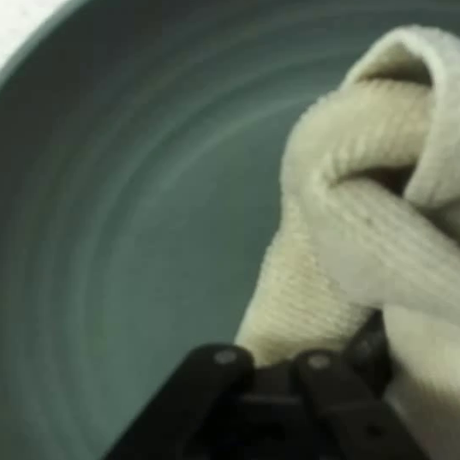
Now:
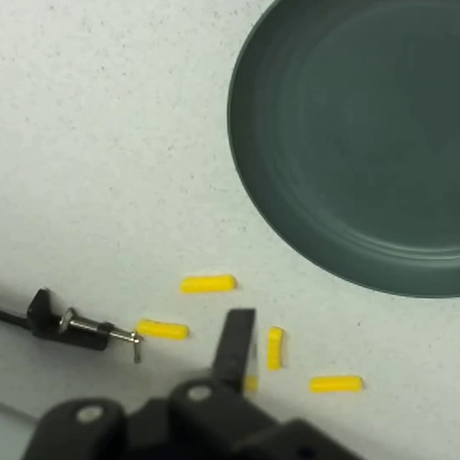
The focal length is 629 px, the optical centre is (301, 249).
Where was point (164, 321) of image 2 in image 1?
out of view
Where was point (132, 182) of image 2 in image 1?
out of view
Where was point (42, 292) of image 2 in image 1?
out of view
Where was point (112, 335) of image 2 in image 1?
out of view
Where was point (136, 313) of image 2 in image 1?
out of view
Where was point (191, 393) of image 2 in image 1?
on the gripper
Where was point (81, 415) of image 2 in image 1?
on the gripper
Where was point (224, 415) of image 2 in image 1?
on the gripper
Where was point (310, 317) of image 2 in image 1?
out of view
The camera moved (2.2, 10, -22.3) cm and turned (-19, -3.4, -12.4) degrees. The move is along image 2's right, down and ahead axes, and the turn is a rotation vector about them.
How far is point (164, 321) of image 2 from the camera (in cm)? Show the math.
Match in image 1: out of view, so can't triangulate
Estimated depth: about 63.6 cm
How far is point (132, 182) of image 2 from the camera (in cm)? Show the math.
Match in image 1: out of view, so can't triangulate
Estimated depth: about 53.1 cm
